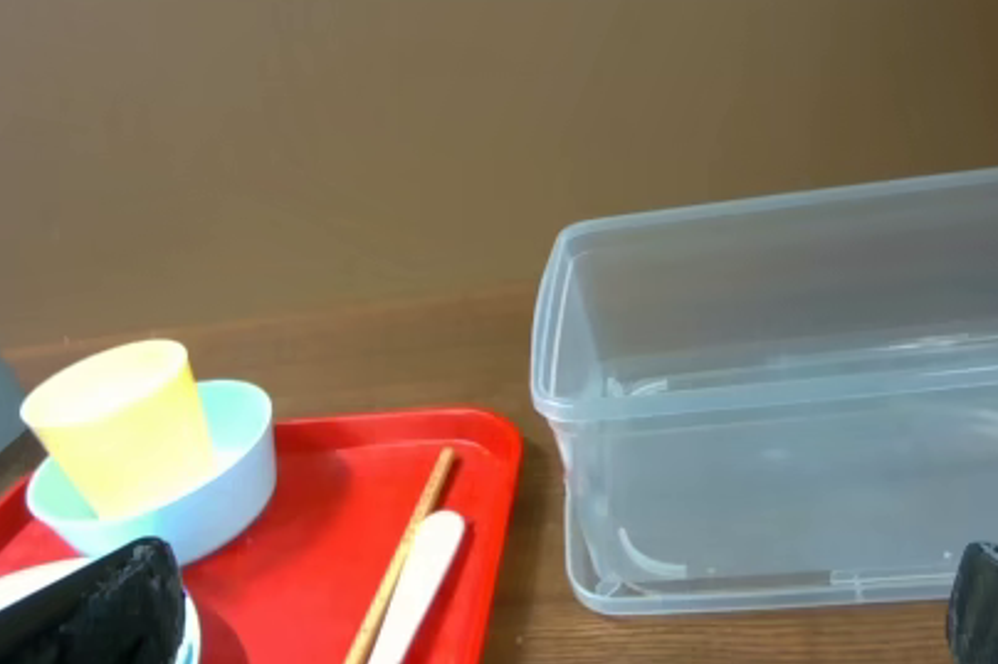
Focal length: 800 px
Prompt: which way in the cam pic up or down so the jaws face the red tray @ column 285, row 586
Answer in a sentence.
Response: Go down.

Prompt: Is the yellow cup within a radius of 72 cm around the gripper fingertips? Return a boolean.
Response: true

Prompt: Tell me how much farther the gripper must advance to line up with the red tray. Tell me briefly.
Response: Roughly 20.1 cm ahead of the tips.

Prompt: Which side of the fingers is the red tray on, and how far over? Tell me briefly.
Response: For the red tray: 12.9 cm left.

